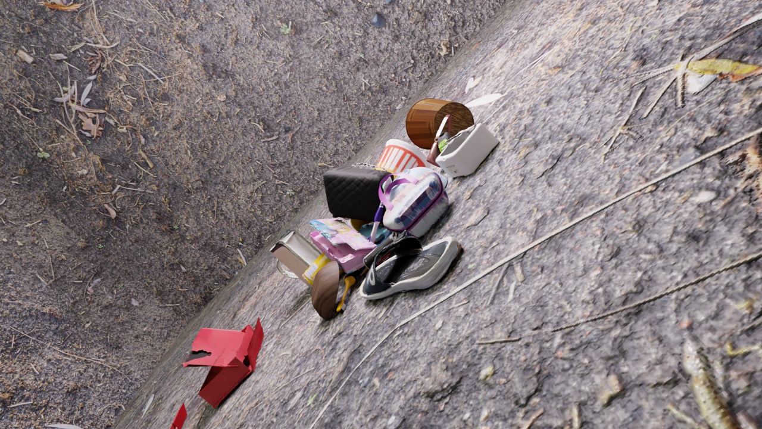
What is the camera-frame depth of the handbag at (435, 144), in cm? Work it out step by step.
Opposite edges: (449, 114), (431, 164)
Actual size across the line of sight ≈ 11.9 cm
Size in the image = √((449 − 431)² + (164 − 114)²) = 53 px
Focal length ≈ 550 px
Depth = focal length × actual size / size in the image = 550 × 11.9 / 53 = 123.5 cm
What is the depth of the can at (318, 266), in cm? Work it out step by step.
Opposite edges: (304, 282), (328, 258)
Actual size across the line of sight ≈ 7.9 cm
Size in the image = √((328 − 304)² + (282 − 258)²) = 34 px
Depth = focal length × actual size / size in the image = 550 × 7.9 / 34 = 127.8 cm
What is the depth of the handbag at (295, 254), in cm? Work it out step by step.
Opposite edges: (269, 250), (311, 284)
Actual size across the line of sight ≈ 14.1 cm
Size in the image = √((311 − 269)² + (284 − 250)²) = 54 px
Depth = focal length × actual size / size in the image = 550 × 14.1 / 54 = 143.6 cm
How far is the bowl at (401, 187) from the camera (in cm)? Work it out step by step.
Opposite edges: (382, 189), (443, 175)
Actual size across the line of sight ≈ 13.3 cm
Size in the image = √((443 − 382)² + (189 − 175)²) = 63 px
Depth = focal length × actual size / size in the image = 550 × 13.3 / 63 = 116.1 cm
